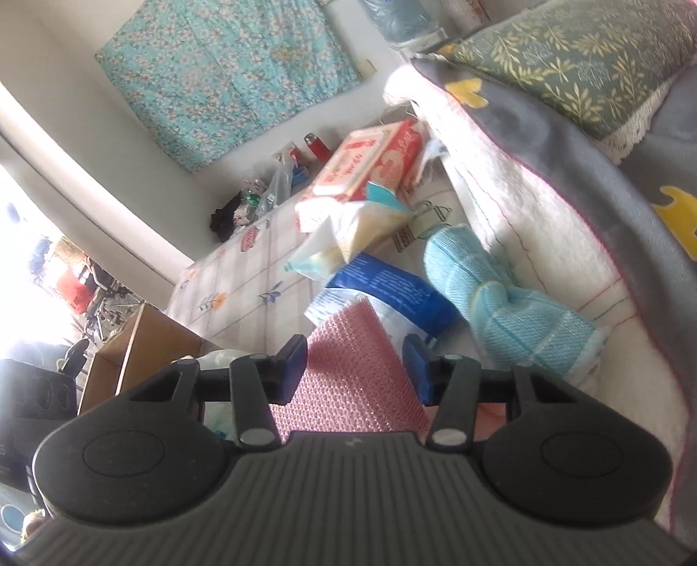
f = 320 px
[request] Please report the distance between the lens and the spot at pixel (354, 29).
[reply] That's 135.4 cm.
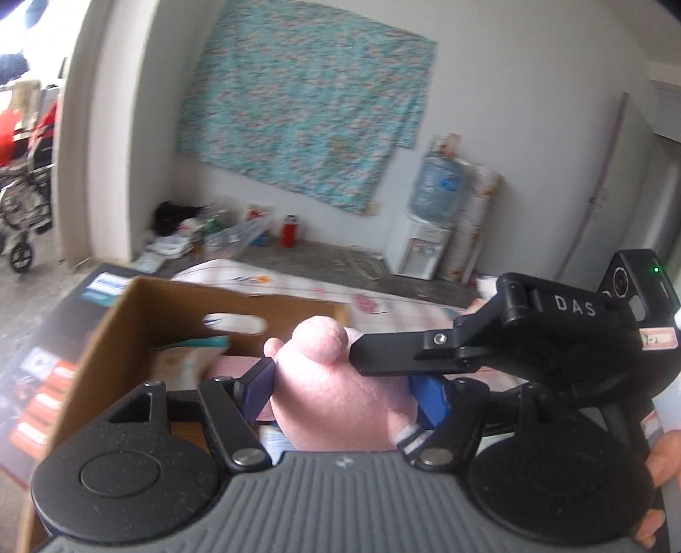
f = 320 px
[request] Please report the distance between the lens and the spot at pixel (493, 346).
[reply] That's 10.3 cm.
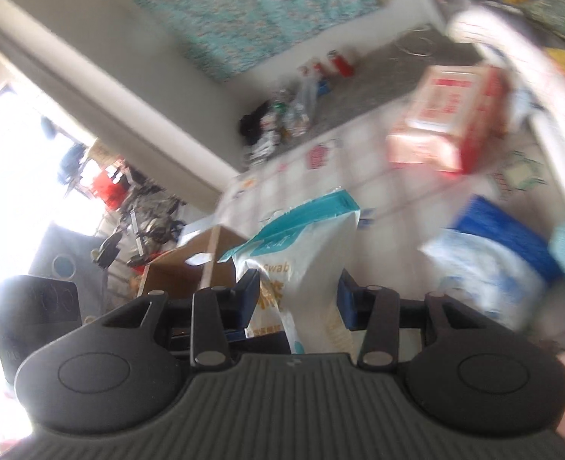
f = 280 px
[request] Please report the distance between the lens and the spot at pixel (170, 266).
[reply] That's 61.8 cm.
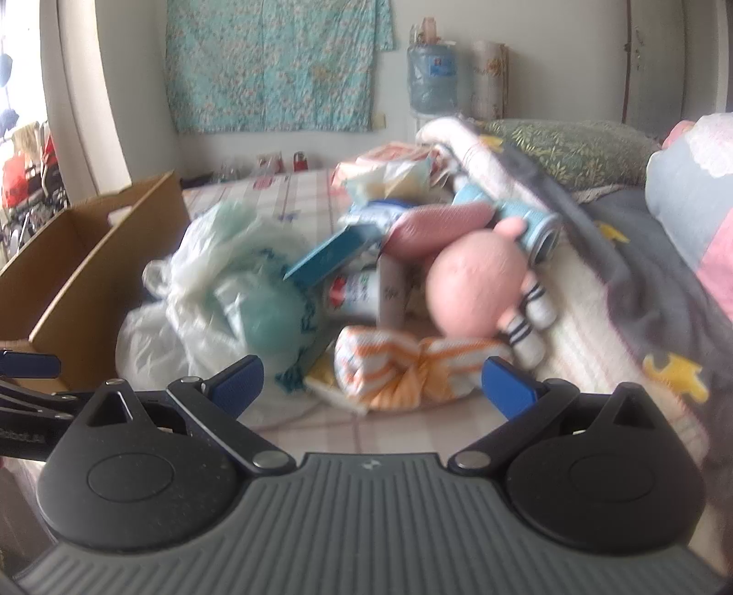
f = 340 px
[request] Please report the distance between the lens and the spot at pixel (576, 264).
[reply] That's 31.4 cm.
